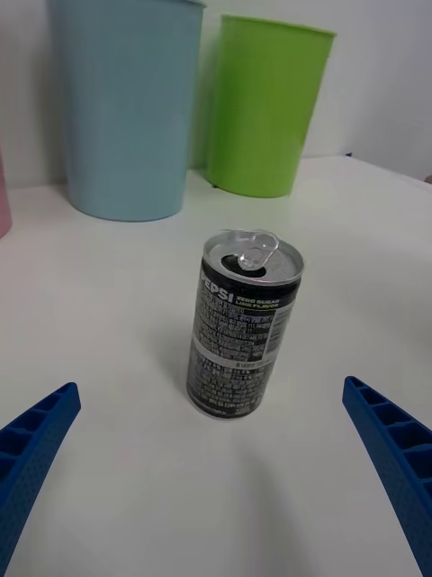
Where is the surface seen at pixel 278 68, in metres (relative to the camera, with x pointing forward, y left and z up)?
(0.455, -0.083, 0.288)

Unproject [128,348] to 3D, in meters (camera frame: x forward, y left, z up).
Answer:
(0.259, 0.063, -0.043)

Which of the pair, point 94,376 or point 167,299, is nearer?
point 94,376

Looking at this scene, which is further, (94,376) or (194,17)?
(194,17)

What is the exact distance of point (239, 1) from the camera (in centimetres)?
52.4

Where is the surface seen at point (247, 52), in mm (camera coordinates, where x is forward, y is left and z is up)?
(455, -42, 308)

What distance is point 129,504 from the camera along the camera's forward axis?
0.170 meters

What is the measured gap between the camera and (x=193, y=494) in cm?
17.8

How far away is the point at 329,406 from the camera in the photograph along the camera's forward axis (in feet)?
0.768

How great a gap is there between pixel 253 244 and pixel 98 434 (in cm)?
13.7

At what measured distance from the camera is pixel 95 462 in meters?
0.185

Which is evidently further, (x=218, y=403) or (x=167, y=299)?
(x=167, y=299)

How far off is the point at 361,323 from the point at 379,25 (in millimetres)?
734

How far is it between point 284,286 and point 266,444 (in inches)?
3.92

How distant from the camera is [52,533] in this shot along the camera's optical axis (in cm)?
15.7

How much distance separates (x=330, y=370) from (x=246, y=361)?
0.338ft

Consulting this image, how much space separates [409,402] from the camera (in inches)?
9.63

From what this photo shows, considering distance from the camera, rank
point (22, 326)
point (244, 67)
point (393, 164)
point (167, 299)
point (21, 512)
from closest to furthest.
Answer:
1. point (21, 512)
2. point (22, 326)
3. point (167, 299)
4. point (244, 67)
5. point (393, 164)

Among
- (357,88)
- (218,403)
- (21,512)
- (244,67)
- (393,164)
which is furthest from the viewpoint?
(393,164)

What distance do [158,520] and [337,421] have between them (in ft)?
0.401

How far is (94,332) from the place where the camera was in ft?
0.882

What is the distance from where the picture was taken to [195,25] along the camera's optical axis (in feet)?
1.149

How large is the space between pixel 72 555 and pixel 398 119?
1142 mm
